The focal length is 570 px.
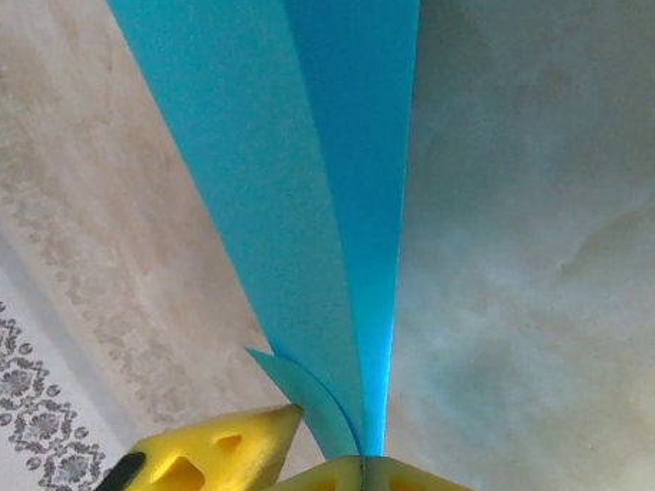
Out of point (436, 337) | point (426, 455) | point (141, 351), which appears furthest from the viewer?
point (141, 351)

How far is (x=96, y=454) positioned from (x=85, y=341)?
0.161 m

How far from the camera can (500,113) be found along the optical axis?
0.355 ft

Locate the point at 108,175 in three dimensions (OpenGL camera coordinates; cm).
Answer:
(-11.1, 3.5, -29.5)

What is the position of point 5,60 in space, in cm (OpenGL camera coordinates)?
(-18.2, 10.4, -33.3)

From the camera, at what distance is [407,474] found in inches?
3.14

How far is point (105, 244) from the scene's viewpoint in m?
0.361

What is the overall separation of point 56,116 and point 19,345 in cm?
46.8

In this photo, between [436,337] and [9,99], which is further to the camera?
[9,99]

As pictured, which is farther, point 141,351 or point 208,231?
point 141,351

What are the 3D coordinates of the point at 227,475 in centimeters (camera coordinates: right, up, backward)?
(-2.3, -5.3, -12.9)

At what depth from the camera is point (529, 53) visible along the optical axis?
99 millimetres

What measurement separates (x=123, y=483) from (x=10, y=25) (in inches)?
10.15

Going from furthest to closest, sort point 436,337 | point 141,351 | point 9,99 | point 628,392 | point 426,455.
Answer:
1. point 141,351
2. point 9,99
3. point 426,455
4. point 436,337
5. point 628,392

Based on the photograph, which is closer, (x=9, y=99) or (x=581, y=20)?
(x=581, y=20)

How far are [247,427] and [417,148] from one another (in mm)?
77

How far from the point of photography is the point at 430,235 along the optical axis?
13.8 centimetres

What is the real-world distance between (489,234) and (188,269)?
18.1 cm

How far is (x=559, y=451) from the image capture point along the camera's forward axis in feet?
0.451

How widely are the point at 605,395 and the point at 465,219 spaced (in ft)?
0.163

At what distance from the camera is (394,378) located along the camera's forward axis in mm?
181

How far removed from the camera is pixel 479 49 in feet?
0.347

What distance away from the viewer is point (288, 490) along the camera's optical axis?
0.249 feet
